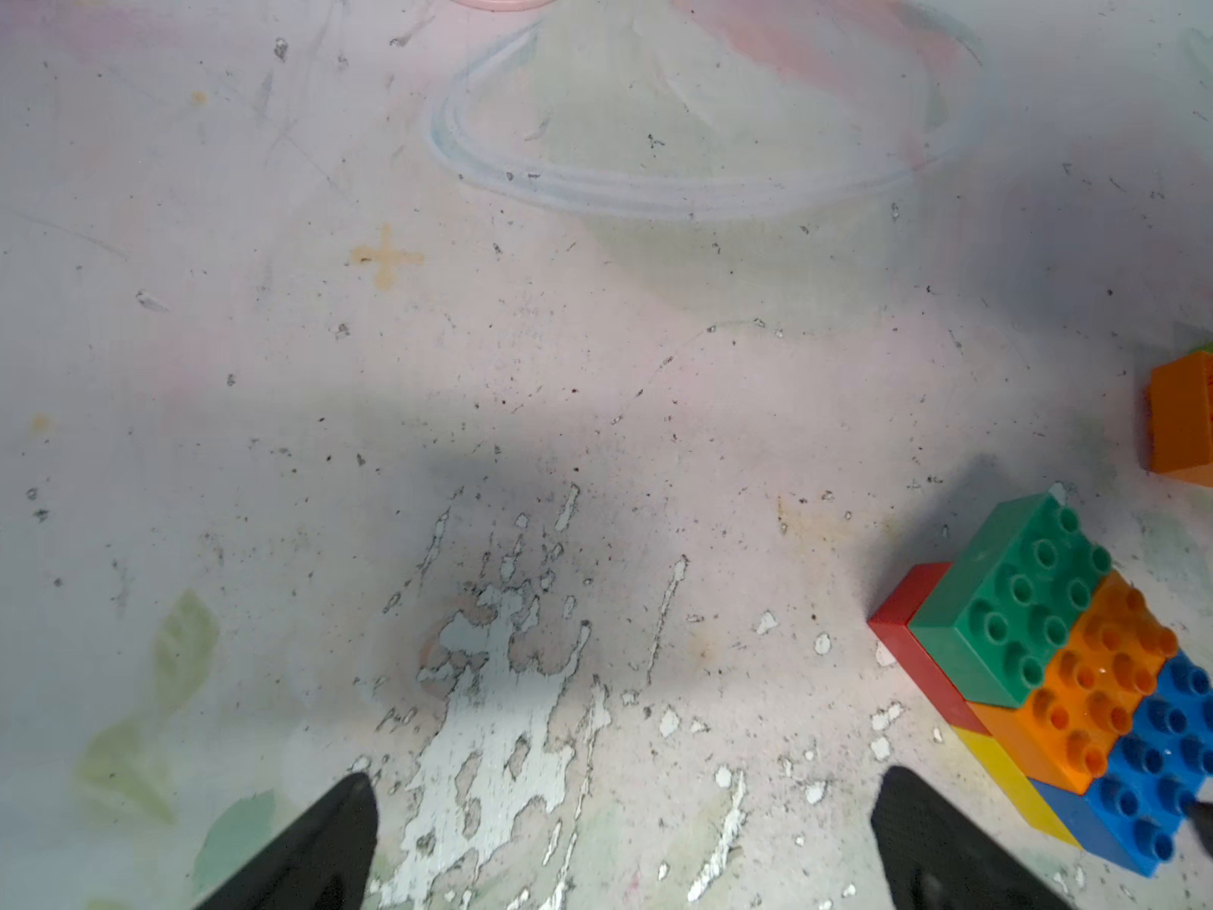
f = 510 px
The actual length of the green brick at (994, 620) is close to 2.6 inches.
